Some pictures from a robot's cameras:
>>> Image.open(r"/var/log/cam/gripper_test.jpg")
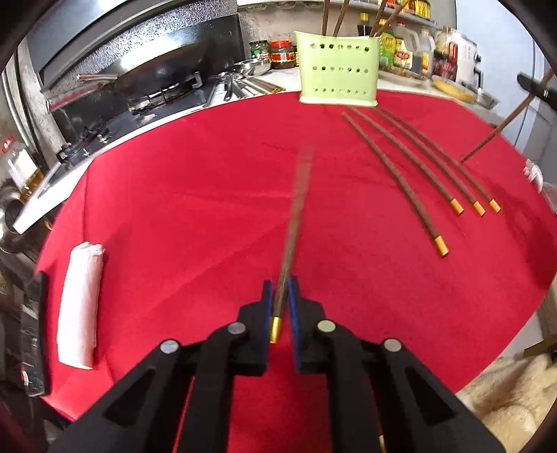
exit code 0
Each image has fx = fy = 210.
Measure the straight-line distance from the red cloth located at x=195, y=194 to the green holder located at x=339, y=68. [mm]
298 mm

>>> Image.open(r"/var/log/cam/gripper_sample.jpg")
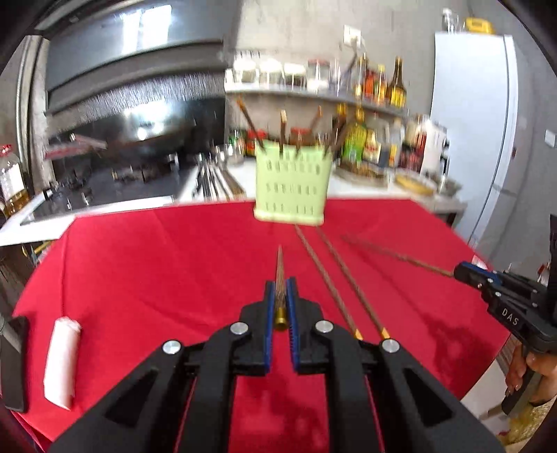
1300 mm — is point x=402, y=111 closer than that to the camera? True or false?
true

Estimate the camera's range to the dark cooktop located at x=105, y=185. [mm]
536 mm

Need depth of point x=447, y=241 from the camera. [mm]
396 mm

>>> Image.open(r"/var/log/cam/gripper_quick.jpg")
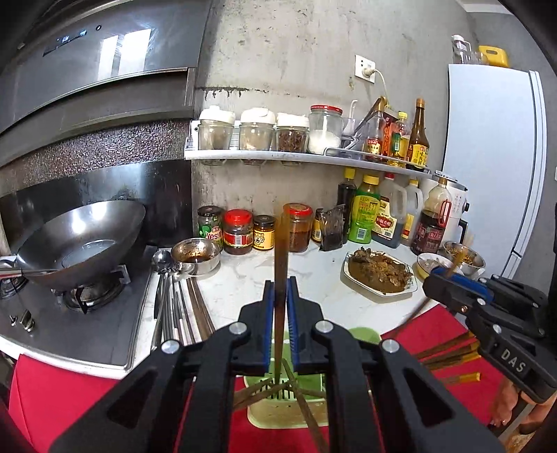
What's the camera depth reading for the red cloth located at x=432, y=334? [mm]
336 mm

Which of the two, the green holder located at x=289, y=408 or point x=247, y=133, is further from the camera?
point x=247, y=133

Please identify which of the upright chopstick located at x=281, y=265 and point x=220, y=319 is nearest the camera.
the upright chopstick located at x=281, y=265

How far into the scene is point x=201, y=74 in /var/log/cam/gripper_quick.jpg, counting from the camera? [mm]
417 mm

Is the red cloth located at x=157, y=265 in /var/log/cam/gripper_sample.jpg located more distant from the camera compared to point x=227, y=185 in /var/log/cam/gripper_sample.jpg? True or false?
false

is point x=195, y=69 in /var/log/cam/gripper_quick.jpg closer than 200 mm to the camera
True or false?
false

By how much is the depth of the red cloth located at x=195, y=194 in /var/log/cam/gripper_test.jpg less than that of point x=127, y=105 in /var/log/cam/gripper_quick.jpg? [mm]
163 mm

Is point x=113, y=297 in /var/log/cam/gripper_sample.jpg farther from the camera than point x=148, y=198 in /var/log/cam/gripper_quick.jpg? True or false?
false

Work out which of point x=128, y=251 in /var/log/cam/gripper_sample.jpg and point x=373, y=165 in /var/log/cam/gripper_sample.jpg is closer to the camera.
point x=128, y=251 in /var/log/cam/gripper_sample.jpg

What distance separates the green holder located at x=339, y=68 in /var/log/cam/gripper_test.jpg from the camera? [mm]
259 mm

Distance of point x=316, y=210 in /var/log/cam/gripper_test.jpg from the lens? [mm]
168 mm

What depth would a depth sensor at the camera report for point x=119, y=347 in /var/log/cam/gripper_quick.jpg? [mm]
258 mm

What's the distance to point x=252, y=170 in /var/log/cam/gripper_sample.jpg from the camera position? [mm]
692 mm

